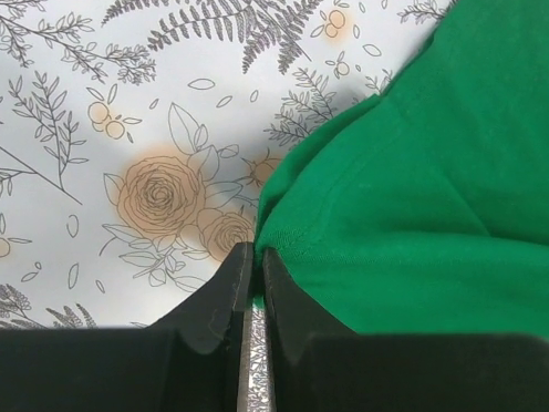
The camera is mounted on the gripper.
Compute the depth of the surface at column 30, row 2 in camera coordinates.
0.180 m.
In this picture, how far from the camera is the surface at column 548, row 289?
The surface at column 548, row 289 sits about 0.266 m away.
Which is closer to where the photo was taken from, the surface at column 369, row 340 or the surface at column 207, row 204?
Looks like the surface at column 369, row 340.
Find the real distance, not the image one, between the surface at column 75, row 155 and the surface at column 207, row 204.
Somewhere around 0.065 m.
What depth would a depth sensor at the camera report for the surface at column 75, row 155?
0.196 m, roughly.
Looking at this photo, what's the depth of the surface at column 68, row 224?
0.200 m or so.
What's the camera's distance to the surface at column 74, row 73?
The depth is 0.189 m.
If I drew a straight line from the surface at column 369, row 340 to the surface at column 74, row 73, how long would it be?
It comes to 0.196 m.
